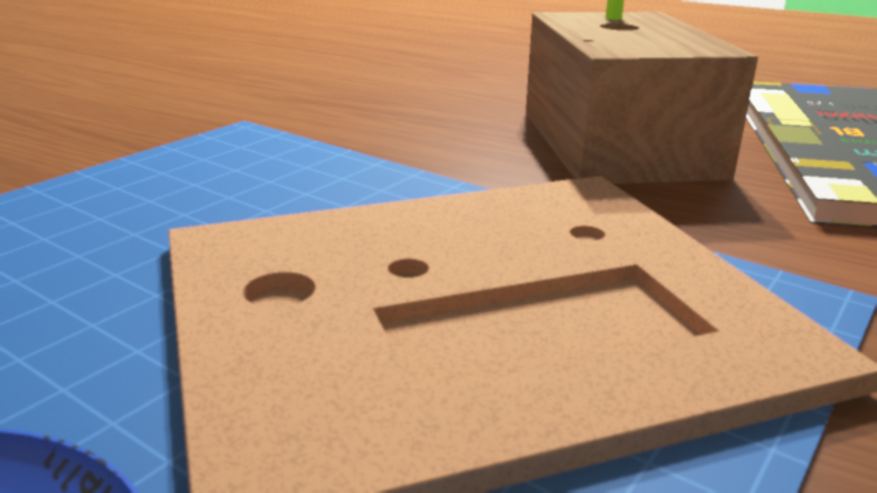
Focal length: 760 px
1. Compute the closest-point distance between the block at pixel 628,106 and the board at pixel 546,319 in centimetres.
1.5
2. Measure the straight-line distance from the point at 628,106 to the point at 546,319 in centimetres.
15.5
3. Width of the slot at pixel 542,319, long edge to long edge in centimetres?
5.0
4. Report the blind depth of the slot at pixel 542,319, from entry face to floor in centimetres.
0.6
